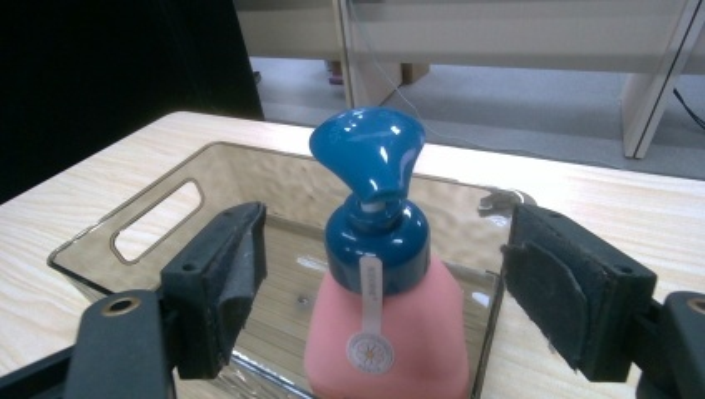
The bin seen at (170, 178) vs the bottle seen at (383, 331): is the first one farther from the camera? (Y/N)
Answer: Y
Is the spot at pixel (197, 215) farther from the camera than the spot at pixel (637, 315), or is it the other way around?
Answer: the spot at pixel (197, 215)
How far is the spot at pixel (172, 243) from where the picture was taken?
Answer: 11.9 inches
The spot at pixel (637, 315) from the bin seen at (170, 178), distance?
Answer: 11.8 inches
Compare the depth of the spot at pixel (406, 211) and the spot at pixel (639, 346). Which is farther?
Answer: the spot at pixel (406, 211)
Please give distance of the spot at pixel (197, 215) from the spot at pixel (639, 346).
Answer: 12.4 inches
